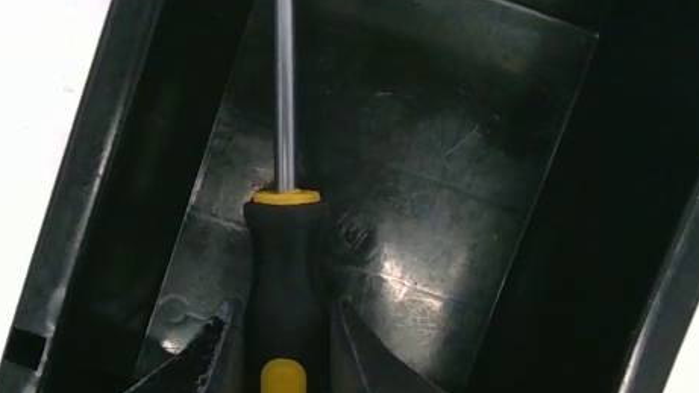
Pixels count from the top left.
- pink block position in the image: Not visible.
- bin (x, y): x=108, y=123
